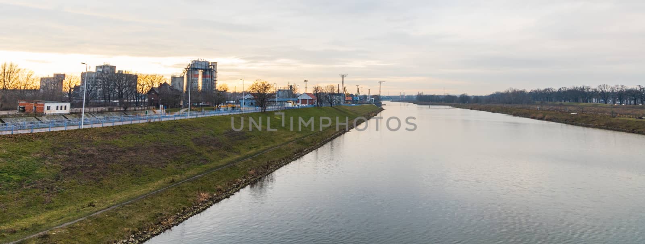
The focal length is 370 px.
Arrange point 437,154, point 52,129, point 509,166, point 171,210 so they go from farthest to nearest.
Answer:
point 437,154 → point 509,166 → point 52,129 → point 171,210

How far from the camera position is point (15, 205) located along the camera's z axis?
18953 mm

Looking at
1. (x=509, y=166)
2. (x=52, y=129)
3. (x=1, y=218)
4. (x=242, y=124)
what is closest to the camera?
(x=1, y=218)

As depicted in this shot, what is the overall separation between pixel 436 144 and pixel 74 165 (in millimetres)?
46178

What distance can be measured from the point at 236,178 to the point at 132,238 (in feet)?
43.4

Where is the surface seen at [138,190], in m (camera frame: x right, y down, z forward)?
(-12.37, 4.57, 24.53)

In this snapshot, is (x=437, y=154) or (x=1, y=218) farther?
(x=437, y=154)

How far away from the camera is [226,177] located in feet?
102

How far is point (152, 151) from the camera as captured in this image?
108 ft

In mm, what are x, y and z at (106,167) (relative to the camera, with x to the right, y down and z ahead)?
(-15774, 3299, 26719)

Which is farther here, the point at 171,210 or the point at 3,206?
the point at 171,210

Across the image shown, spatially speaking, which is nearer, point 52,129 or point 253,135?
point 52,129

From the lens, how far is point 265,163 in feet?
125

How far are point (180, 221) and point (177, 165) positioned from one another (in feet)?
36.8

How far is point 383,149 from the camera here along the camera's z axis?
5138 centimetres

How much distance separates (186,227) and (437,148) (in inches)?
1565

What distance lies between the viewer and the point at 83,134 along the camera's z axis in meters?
31.3

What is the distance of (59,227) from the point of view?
1762 centimetres

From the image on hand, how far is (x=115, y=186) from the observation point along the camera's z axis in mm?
24484

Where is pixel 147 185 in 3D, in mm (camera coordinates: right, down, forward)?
(-12343, 4488, 25766)

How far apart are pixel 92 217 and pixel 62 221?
1.35 metres

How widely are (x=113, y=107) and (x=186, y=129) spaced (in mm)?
39107

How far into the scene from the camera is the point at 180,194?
2536 centimetres
